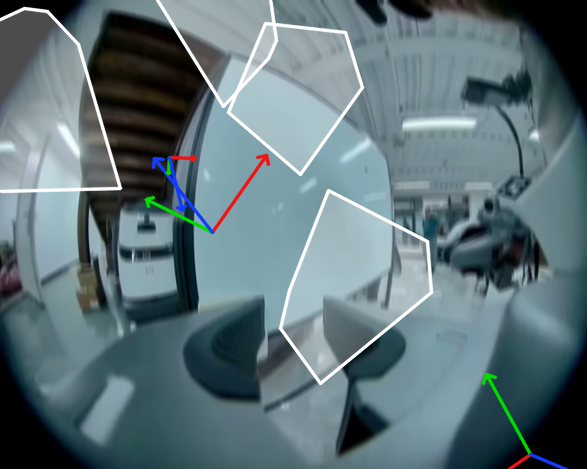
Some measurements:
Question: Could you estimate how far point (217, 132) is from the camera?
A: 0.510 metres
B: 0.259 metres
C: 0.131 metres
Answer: B

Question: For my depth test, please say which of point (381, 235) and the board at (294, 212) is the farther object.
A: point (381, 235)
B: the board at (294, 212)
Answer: A

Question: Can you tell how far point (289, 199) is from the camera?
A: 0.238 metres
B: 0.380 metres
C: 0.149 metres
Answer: B

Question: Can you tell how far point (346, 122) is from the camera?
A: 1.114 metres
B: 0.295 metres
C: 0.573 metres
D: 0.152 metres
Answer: C

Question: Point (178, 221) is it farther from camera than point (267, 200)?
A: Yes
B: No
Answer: B

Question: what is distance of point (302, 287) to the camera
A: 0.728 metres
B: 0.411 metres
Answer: B

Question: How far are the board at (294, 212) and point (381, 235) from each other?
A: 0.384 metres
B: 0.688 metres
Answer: B

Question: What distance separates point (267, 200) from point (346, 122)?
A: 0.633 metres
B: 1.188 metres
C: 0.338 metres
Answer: A

